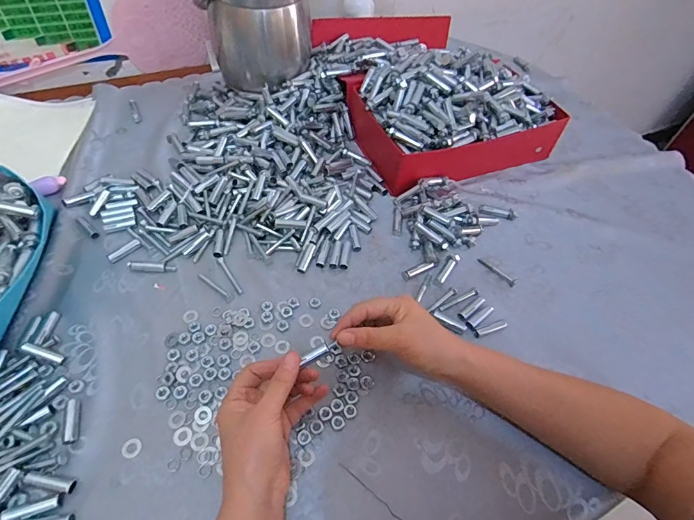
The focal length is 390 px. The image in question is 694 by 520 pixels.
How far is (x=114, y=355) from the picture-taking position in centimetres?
41.1

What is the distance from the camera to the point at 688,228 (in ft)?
1.91

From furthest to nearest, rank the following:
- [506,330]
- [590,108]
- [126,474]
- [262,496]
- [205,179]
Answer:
[590,108] > [205,179] > [506,330] > [126,474] > [262,496]

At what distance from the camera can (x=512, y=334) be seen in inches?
17.85

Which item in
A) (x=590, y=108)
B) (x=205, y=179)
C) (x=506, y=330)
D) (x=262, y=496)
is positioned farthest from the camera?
(x=590, y=108)

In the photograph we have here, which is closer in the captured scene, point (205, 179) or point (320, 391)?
point (320, 391)

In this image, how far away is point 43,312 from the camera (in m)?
0.43

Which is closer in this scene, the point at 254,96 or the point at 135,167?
the point at 135,167

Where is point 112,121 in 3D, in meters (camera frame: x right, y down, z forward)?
(-0.373, -0.222, 0.625)

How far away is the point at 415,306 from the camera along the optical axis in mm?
375

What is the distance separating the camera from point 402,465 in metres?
0.37

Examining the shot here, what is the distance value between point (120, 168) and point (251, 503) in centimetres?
49.1

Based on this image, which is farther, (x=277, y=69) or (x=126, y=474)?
(x=277, y=69)

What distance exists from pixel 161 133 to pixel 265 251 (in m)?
0.29

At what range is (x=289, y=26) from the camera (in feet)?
2.04

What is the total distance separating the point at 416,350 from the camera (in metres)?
0.35

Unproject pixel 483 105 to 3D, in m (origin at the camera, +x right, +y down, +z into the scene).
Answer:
(0.200, -0.226, 0.574)

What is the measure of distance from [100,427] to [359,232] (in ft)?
1.17

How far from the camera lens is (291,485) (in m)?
0.35

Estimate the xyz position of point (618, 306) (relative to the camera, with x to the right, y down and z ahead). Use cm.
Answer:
(34.6, 5.9, 50.0)

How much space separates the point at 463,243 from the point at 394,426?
0.26 m

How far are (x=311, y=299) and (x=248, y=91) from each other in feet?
1.34

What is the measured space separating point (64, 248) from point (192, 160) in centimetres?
19.7
